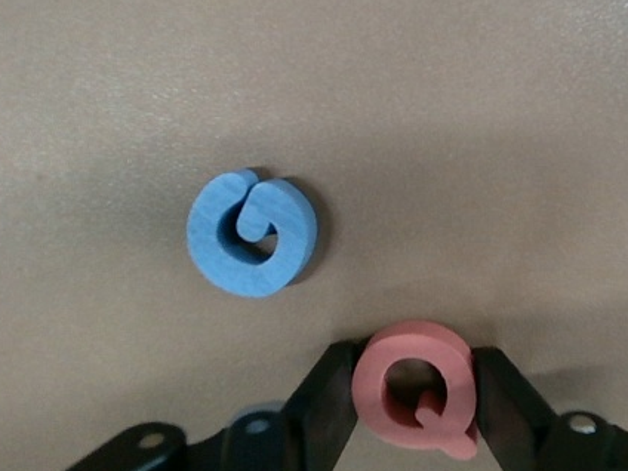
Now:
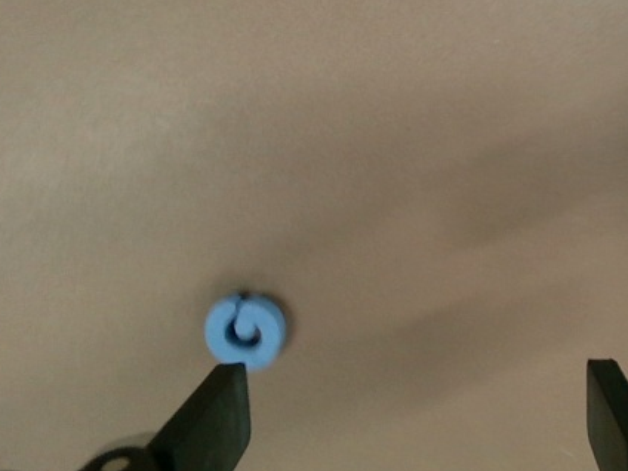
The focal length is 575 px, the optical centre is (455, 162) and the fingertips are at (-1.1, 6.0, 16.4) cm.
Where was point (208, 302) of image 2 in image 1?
[207, 175]
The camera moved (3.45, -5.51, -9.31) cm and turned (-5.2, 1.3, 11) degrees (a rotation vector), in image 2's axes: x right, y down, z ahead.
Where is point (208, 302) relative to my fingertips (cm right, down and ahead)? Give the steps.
In image 1: (207, 175)
Lens distortion: small
Without the rotation = (207, 175) rotated by (5.2, -1.3, -11) degrees = (194, 172)
Parallax in y = 172 − 302 = -130 px
Pixels from centre = 172 − 162 = 10 px
Depth = (focal length × move down − pixels from centre × move ahead) ÷ parallax = (575 × (-5.51) − 10 × (-9.31)) ÷ (-130) = (-3168.25 − (-93.1)) ÷ (-130) = -3075.15 ÷ (-130) = 23.7 cm
Right of the camera = (x − centre x) × depth ÷ focal length = (208 − 455) × 23.7 ÷ 575 = -10.2 cm
Down from the camera = (y − centre y) × depth ÷ focal length = (302 − 162) × 23.7 ÷ 575 = 5.8 cm
Offset = (right, down, depth) − fingertips = (-10.2, 5.8, 23.7) − (-1.1, 6.0, 16.4) = (-9.1, -0.2, 7.3) cm
Between the fingers? no
